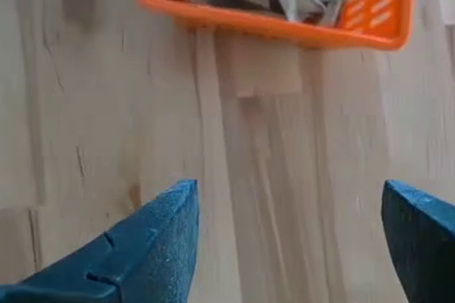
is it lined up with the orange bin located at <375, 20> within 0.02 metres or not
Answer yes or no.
No

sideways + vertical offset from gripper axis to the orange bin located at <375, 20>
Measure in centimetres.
It's 4.4 centimetres to the right and 3.2 centimetres up.

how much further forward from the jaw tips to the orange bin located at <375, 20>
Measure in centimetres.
9.9 centimetres along the approach axis.

